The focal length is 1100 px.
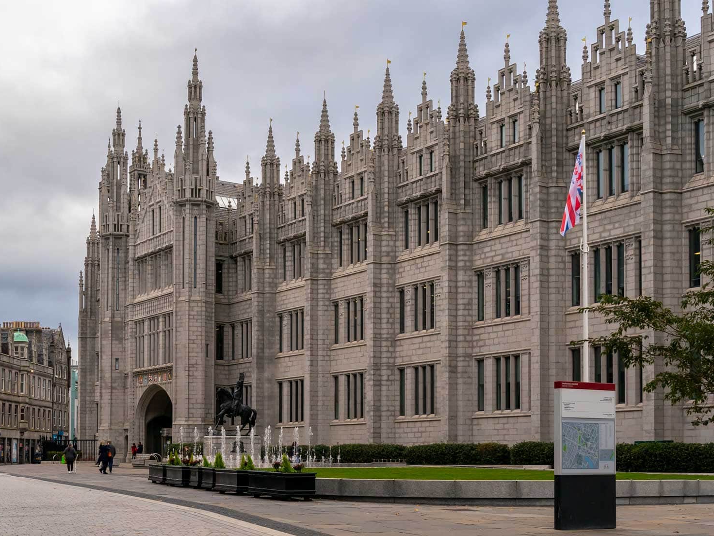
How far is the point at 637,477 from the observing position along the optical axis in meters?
31.5

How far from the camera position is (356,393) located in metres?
62.5

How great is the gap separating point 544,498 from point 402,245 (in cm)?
3229

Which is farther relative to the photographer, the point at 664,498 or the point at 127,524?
the point at 664,498

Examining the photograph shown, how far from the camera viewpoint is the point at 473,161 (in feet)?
177

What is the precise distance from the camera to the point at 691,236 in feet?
140

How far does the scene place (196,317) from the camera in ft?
240

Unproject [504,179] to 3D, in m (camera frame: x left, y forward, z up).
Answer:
(-6.97, 52.06, 4.16)

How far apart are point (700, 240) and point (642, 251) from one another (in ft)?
7.42

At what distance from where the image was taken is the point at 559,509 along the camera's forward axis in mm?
20840

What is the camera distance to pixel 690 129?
142 feet

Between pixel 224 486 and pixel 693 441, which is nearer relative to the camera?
pixel 224 486

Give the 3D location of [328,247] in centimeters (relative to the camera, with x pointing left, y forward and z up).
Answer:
(168, 6531, 119)

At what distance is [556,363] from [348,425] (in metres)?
17.9

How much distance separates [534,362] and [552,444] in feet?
15.9

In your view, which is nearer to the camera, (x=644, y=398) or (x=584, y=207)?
(x=584, y=207)

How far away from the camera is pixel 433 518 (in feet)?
77.0

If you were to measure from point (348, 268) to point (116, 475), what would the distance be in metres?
18.2

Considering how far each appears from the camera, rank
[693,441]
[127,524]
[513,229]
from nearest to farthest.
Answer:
[127,524]
[693,441]
[513,229]

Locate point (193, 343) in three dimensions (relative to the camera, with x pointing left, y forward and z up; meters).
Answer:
(10.81, 72.82, -4.98)

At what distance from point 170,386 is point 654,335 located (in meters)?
42.0

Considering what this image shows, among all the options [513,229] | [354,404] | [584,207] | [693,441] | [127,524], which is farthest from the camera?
[354,404]

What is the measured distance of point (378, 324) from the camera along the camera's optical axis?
5931cm
